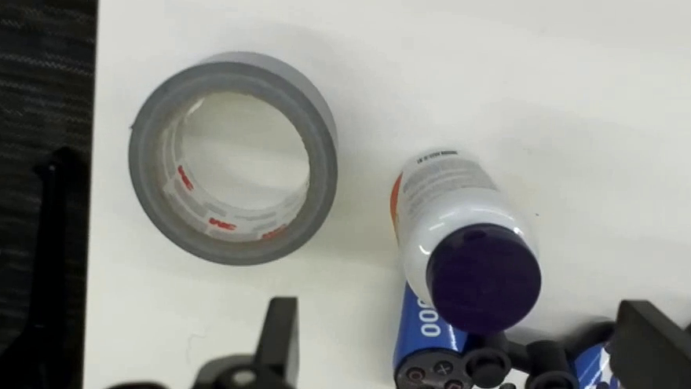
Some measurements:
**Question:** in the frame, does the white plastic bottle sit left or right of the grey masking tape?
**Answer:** right

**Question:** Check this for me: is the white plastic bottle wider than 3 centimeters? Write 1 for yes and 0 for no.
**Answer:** 1

